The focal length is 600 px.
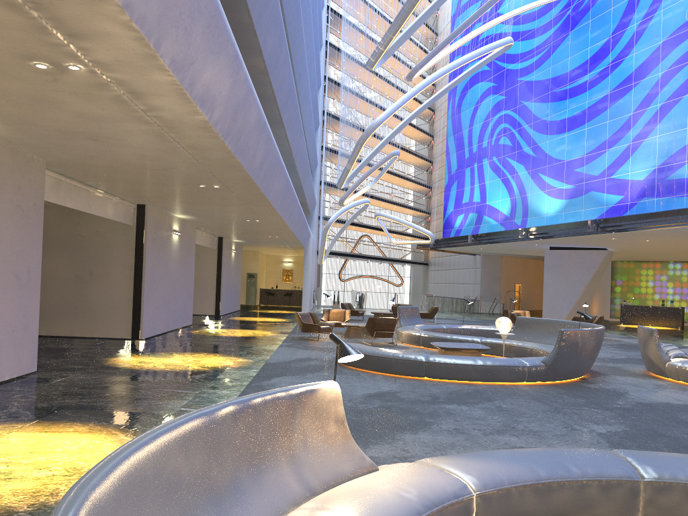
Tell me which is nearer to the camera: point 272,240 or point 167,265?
point 167,265

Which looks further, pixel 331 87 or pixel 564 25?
pixel 331 87

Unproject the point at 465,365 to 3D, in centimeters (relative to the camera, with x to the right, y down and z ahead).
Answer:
(208, 149, 1021)

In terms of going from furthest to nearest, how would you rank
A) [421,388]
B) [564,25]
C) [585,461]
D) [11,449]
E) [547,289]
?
[547,289] > [564,25] > [421,388] > [11,449] > [585,461]

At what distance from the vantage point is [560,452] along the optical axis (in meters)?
4.50

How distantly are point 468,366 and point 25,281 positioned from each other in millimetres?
7270

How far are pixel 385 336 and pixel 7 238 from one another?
9908mm

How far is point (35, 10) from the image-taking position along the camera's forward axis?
4140mm

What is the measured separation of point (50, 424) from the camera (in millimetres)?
6396

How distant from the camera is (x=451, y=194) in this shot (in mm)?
40206

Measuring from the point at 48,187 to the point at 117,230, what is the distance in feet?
15.0

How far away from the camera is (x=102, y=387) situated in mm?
8623

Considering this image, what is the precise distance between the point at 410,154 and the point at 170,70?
52.7 meters

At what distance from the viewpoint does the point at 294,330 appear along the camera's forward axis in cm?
1986

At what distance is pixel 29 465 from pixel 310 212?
33.3 metres

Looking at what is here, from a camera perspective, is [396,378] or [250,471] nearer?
[250,471]

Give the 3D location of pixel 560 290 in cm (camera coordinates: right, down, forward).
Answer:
(1184, 67, 3253)

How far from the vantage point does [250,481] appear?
123 inches

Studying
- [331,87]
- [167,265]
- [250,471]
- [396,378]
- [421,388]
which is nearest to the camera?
[250,471]

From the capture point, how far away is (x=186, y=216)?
58.8 ft

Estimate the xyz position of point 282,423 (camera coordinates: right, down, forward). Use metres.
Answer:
(-0.36, 0.85, 3.49)

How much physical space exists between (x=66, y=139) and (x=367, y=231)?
44713 mm

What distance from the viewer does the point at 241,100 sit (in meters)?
7.71
